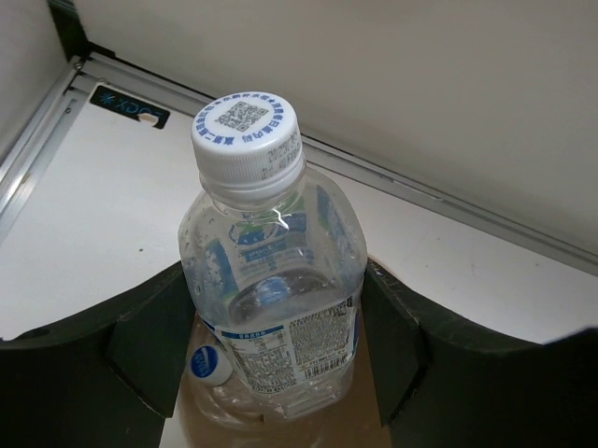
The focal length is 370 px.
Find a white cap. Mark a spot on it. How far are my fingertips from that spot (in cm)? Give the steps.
Where the fingertips would meet: pixel (278, 268), depth ≈ 14.9 cm
White cap: pixel (246, 137), depth ≈ 10.1 cm
Forward = object depth - fingertip depth = 10.1 - 14.9 = -4.8 cm
Right of the fingertips ≈ -0.7 cm
Down from the fingertips ≈ -4.2 cm
Straight-line distance = √(forward² + right² + down²) = √((-4.8)² + (-0.7)² + (-4.2)²) = 6.4 cm
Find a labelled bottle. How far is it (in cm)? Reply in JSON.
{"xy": [273, 243], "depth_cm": 12.0}
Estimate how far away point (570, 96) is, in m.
0.391
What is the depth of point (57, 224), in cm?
47.0
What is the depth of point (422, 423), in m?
0.077
